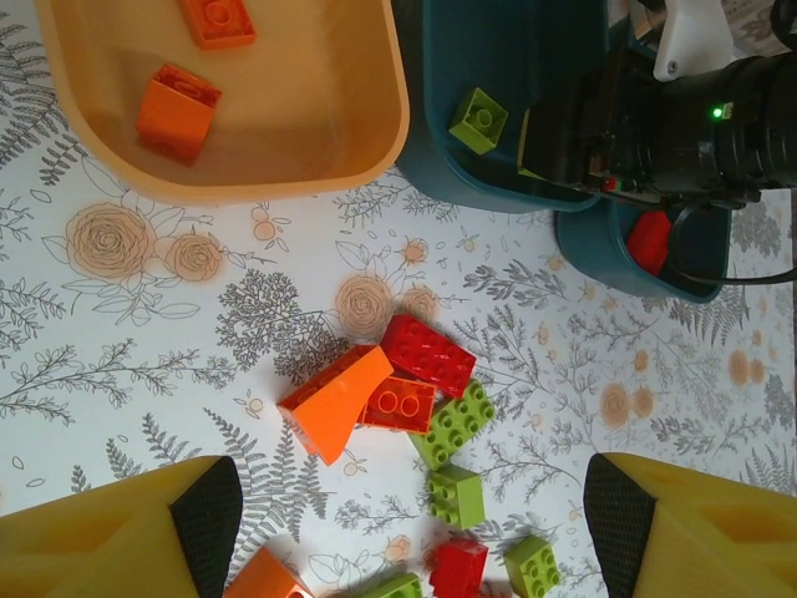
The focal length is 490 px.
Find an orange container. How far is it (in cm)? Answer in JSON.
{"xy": [374, 137], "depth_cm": 28.3}
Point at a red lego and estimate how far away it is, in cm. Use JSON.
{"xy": [649, 241], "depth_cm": 43.6}
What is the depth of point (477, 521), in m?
0.31
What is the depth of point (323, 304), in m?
0.30
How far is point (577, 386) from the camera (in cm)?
41.0
